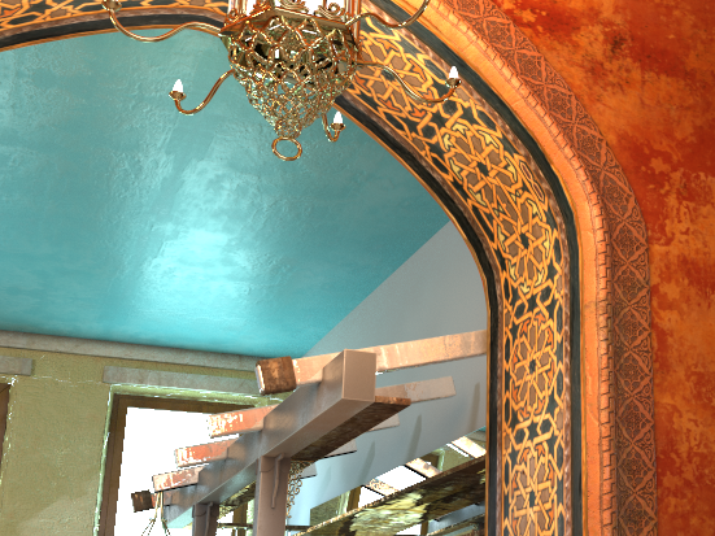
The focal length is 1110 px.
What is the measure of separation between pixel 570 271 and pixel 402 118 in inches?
53.6

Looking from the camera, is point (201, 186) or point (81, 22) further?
point (201, 186)

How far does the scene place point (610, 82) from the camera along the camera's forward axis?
5.61 meters

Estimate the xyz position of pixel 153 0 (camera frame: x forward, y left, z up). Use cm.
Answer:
(592, 103, 134)

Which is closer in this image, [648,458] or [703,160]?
[648,458]

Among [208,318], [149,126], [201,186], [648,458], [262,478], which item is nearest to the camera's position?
[648,458]

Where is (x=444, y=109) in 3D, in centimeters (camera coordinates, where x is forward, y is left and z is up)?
(580, -45, 82)

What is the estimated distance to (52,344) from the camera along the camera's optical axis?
12.1 metres

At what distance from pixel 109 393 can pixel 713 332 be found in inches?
322

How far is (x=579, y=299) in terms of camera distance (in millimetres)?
5222

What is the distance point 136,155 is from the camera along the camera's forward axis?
7.94 meters

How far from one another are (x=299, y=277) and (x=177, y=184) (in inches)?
81.1

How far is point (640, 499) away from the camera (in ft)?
16.0

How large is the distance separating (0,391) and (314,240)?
445 centimetres

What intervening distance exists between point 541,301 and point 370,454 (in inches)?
178

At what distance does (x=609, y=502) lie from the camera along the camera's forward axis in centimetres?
475

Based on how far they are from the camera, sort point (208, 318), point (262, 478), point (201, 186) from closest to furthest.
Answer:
1. point (262, 478)
2. point (201, 186)
3. point (208, 318)

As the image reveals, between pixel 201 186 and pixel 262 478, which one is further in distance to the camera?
pixel 201 186

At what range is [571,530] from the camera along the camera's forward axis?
16.2 ft

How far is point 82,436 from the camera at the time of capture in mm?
11951

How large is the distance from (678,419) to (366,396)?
5.11 feet

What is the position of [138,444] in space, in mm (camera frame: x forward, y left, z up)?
(12200, 2272, -1902)

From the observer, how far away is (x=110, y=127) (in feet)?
24.8
